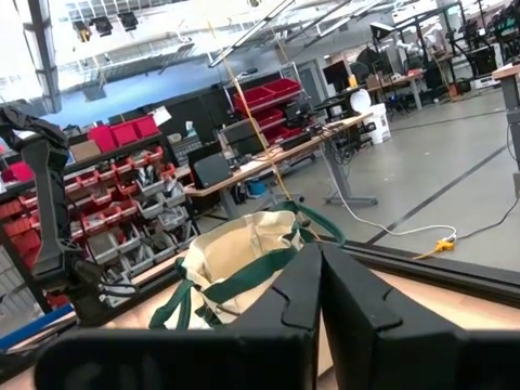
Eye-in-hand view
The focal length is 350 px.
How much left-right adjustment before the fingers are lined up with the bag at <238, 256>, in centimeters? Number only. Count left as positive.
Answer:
6.9
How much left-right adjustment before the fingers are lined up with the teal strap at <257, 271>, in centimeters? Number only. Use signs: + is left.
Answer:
3.3
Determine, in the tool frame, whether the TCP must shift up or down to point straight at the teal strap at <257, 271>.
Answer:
down
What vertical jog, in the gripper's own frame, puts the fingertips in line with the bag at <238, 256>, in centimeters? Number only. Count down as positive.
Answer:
18.1
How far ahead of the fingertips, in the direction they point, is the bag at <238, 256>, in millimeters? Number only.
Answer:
311
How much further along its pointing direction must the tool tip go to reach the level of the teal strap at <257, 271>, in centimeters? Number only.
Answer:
16.9
